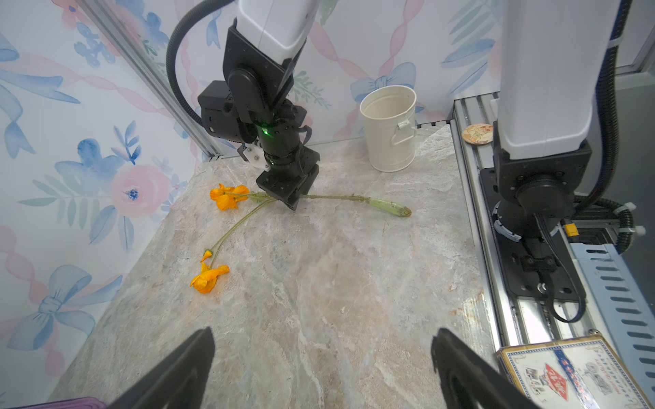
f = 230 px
Left or right of the claw is the white bucket @ [387, 107]?
right
Does the TCP fall short of the white bucket @ [387, 107] after 630 mm along its heading? Yes or no?
no
how about the white bucket @ [387, 107], up or down from the tool axis in the gripper cam?
up
